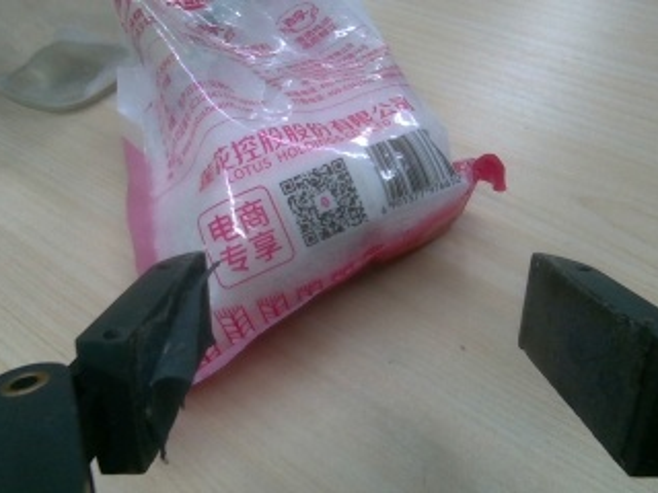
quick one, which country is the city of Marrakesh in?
Morocco

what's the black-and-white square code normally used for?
Scanning to open a link or information

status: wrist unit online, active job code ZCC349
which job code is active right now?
The active job code is ZCC349.

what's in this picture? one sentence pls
A pink and white plastic packet with red Chinese printing lies on a light wood-grain surface between two dark gripper fingers.

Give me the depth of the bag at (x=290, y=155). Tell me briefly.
Roughly 13.6 cm from the viewpoint.

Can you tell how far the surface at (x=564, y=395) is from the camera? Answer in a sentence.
It's roughly 8.6 cm from the lens.

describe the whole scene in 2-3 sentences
A shiny plastic packet with red Chinese text, a QR code and a barcode lies on a pale wood-grain surface. Two black gripper fingers come in from the left and right edges. A greyish, translucent object is partly visible at the upper left.

